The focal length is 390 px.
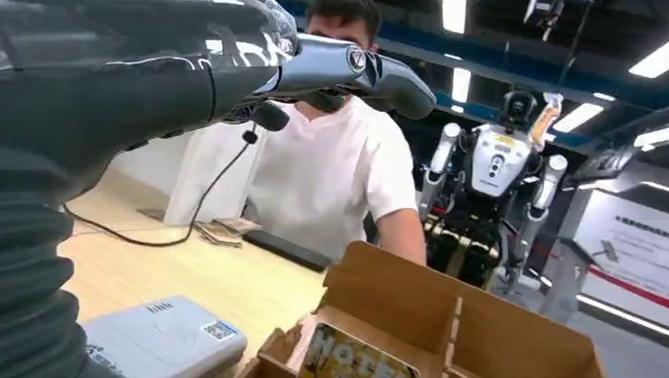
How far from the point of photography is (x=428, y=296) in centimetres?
30.2

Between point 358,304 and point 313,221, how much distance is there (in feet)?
1.975

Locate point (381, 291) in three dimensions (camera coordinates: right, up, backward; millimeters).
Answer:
(38, -84, -311)

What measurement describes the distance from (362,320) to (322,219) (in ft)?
1.968

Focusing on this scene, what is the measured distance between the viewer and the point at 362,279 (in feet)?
1.028

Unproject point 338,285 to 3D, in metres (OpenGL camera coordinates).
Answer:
(0.003, -0.080, -0.319)

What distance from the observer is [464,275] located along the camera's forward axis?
2.240 meters

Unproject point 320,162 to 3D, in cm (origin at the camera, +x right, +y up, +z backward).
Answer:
(-3.3, 6.2, -90.4)

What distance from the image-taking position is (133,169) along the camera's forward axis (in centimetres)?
82.3

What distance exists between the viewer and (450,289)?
29.8 centimetres

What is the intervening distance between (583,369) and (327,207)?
26.30 inches

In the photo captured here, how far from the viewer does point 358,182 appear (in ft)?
2.980

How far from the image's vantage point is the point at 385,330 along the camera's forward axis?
1.027 ft

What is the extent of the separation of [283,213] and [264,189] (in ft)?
0.256

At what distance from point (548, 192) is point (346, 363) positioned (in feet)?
7.189

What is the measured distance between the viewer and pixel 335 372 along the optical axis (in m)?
0.191

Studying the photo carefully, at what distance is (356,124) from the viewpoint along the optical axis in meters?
0.899
